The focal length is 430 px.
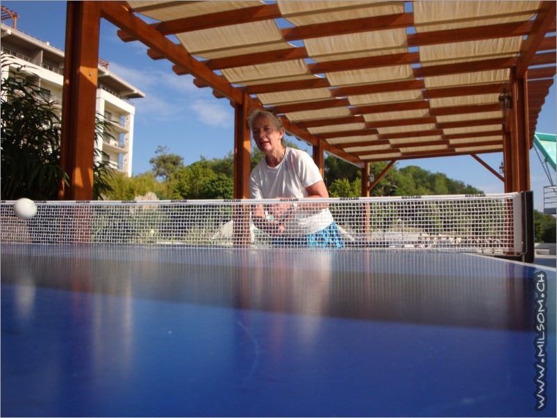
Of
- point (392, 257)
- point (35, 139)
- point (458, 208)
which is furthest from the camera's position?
point (35, 139)

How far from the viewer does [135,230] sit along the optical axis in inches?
164

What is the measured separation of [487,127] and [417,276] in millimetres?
8633

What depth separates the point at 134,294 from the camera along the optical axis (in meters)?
1.07

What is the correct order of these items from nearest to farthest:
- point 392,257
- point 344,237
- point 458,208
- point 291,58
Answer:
point 392,257 < point 458,208 < point 344,237 < point 291,58

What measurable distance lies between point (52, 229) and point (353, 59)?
4.30 m

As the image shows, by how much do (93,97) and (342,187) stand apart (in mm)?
17106

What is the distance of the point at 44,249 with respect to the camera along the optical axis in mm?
2861

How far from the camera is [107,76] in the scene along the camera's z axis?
38250mm

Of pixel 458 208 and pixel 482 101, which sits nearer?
pixel 458 208

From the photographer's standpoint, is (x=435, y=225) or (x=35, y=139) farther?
(x=35, y=139)

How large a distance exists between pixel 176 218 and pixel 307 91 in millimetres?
3725

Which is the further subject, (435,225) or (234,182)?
(234,182)

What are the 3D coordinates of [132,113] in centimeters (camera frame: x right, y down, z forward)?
(-1434, -937, 4216)

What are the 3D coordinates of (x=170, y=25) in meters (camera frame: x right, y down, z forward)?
(-1.26, -2.14, 5.01)

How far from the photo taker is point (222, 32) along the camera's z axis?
5086mm

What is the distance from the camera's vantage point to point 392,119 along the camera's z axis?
830 centimetres

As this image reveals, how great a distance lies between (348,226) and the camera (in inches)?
157

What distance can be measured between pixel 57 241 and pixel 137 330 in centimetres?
352

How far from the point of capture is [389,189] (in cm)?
3097

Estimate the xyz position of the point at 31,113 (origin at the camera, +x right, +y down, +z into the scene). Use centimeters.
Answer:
(-258, -100, 449)

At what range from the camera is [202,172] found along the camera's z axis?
2686cm

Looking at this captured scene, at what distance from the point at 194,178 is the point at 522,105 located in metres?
22.8
